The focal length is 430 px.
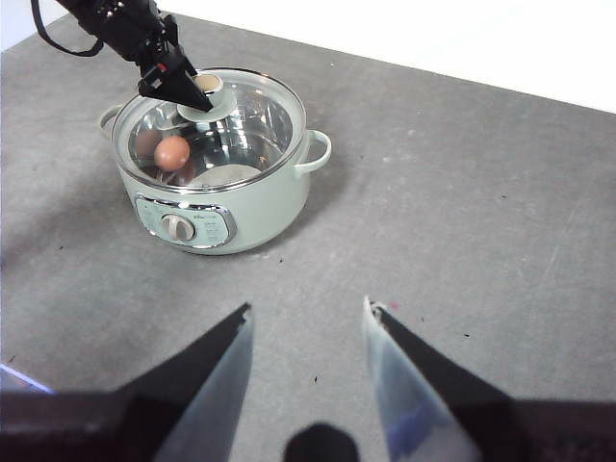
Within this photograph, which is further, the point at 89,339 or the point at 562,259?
the point at 562,259

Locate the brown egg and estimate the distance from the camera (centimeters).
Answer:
(171,152), 58.5 centimeters

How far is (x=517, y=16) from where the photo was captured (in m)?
0.71

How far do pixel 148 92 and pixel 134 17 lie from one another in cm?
7.6

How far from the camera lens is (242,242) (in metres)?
0.54

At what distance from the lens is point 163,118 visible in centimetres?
57.9

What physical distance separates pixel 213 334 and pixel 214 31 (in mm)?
966

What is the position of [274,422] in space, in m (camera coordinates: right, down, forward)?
(-0.042, 0.200, 0.452)

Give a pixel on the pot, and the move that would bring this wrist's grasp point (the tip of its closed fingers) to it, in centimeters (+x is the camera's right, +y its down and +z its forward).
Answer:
[260,217], offset (-6.7, -4.1, 38.8)

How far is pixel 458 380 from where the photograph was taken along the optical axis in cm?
8.7

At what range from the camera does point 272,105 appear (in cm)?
58.0

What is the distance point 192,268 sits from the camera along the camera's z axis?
1.861 feet

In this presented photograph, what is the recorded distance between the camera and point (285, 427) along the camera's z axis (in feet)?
1.47

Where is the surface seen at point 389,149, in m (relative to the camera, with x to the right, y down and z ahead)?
(0.120, -0.130, 0.705)

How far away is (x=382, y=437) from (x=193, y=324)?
24.6cm

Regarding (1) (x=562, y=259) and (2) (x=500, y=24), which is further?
(2) (x=500, y=24)

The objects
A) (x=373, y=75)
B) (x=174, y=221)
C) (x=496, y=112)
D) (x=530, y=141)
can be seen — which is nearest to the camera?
(x=174, y=221)

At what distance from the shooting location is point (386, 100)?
0.79 meters

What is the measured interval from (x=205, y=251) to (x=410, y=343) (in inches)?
18.70
